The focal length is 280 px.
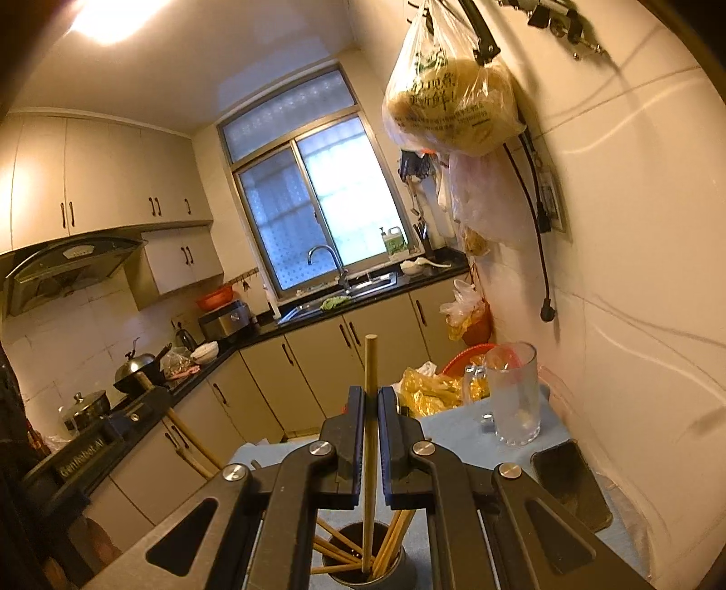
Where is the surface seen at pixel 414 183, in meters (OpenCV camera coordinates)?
(0.290, -0.860, 1.587)

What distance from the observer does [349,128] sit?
5.673 feet

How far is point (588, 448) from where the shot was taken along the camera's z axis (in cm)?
43.4

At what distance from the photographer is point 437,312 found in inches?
55.21

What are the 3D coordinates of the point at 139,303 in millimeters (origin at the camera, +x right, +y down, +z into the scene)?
(-1479, -113, 1363)

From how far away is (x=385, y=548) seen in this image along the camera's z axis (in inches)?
8.01

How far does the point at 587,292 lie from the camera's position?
37.0cm

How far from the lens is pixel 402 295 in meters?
1.395

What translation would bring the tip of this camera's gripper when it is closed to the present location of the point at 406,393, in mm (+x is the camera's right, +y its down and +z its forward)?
(117, 185, 699)

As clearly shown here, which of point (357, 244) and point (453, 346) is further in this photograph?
point (357, 244)

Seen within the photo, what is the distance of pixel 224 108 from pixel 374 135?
4.217 feet

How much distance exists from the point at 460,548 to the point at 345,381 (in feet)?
5.206

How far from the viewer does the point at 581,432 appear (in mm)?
470

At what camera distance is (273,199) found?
6.465 feet

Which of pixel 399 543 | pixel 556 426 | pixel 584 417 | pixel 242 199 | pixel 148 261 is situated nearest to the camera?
pixel 399 543

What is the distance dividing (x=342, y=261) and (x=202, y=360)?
1209 millimetres

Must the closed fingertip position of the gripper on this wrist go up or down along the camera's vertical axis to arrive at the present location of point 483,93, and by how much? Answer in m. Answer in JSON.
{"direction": "up", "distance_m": 0.384}

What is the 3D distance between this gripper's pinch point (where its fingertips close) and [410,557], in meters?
0.293

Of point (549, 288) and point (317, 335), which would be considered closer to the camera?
point (549, 288)

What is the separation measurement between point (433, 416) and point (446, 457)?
47.4cm

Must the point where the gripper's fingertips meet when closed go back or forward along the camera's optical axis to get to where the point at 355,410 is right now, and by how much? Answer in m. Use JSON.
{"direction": "back", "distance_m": 0.027}

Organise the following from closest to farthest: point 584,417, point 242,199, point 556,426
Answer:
1. point 556,426
2. point 584,417
3. point 242,199

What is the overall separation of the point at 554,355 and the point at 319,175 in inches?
76.10

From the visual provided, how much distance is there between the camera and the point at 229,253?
1.983 meters

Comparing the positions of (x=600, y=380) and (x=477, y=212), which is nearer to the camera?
(x=600, y=380)

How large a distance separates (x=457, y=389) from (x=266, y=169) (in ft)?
6.826

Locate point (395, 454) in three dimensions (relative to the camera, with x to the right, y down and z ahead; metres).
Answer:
(0.008, 0.041, 0.079)
